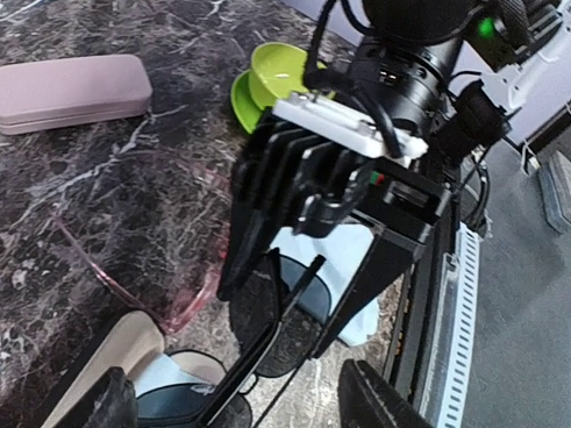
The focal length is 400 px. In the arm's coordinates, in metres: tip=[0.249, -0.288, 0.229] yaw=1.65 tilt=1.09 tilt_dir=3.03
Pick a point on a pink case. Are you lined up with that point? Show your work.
Pink case: at (65, 92)
Going straight down, the gripper lands at: (168, 401)
Gap right in the image ≈ -0.107 m
Gap up in the image ≈ 0.265 m
Image right, in the arm's axes = (cos(yaw), sin(yaw)) = (cos(1.65), sin(1.65)) = (-0.079, 0.997)
Image up, in the arm's axes = (-sin(yaw), cos(yaw)) = (-0.997, -0.079)
Move = gap right × image right + gap up × image up = -0.107 × (-0.079, 0.997) + 0.265 × (-0.997, -0.079) = (-0.256, -0.128) m
New position = tip + move = (0.249, -0.288) + (-0.256, -0.128) = (-0.007, -0.416) m
Length of the move = √((-0.256)² + (-0.128)²) = 0.286 m
Lined up (within 0.02 m)? 0.286 ≥ 0.02, so no
